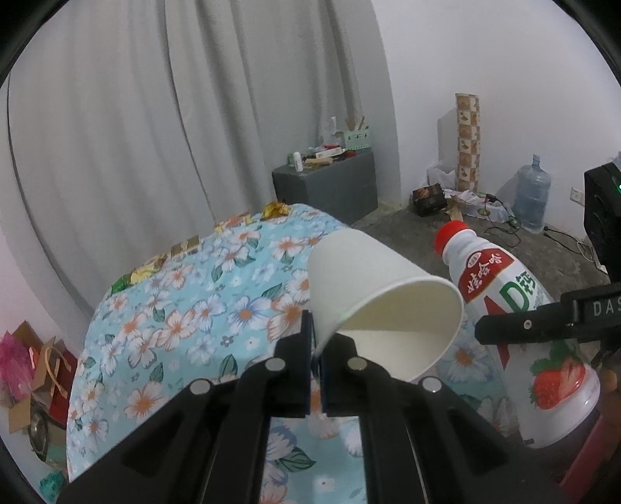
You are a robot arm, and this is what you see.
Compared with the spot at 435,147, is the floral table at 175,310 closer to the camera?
yes

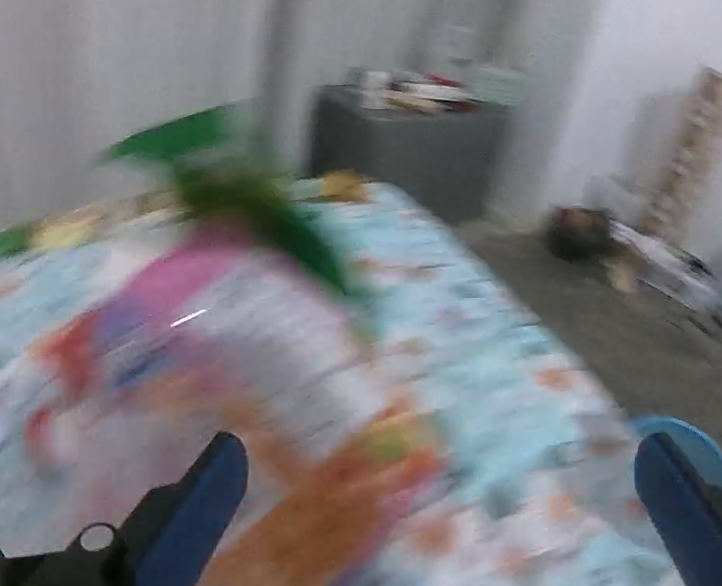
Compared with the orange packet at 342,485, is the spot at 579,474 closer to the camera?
no

